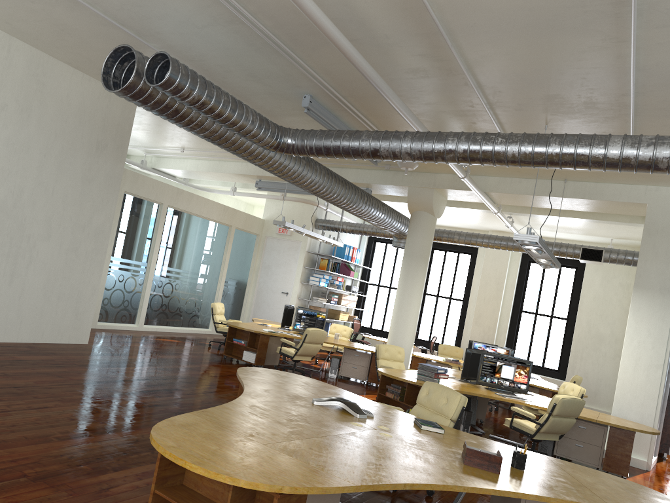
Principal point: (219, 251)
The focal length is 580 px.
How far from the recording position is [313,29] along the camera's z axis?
6.19 metres

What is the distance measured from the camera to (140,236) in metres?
13.3

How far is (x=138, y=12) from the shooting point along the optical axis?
21.9 feet

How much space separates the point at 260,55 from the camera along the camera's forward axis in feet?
23.6

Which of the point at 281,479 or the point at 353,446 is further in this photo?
the point at 353,446

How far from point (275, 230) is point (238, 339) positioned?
6.08m

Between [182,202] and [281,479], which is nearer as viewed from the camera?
[281,479]

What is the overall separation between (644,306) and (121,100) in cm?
921

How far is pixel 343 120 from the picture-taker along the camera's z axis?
9.21 metres

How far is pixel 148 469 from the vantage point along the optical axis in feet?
15.6

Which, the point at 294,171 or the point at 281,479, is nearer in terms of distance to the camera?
the point at 281,479

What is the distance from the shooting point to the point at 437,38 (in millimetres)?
5863

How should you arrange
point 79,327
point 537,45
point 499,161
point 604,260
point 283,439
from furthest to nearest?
point 604,260, point 79,327, point 499,161, point 537,45, point 283,439

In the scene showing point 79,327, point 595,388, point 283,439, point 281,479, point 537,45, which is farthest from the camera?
point 595,388

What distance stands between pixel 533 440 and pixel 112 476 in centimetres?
612

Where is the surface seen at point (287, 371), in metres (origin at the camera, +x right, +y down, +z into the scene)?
(1.40, 2.44, 11.84)

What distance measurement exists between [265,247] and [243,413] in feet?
43.2

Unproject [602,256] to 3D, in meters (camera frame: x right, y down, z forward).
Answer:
(7.78, 0.10, 11.77)

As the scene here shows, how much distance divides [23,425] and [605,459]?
762 centimetres

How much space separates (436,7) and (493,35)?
72 centimetres

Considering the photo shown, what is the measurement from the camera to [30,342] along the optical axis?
9311 millimetres

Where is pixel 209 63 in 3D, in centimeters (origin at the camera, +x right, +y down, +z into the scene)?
(-14, -254, 786)

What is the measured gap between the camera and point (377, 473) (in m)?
3.35
